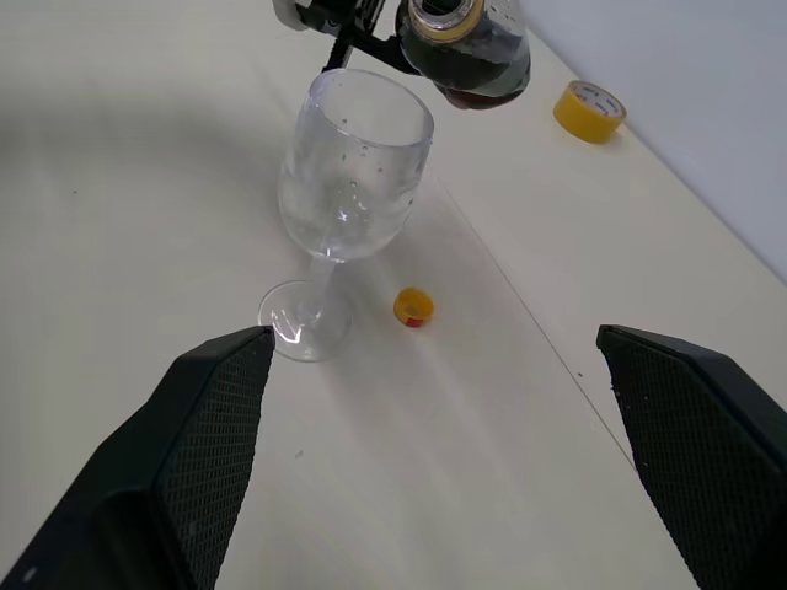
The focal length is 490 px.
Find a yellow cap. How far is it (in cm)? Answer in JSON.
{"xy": [413, 306], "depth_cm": 37.0}
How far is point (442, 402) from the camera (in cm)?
34.1
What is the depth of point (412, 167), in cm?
23.1
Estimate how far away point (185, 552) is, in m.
0.062
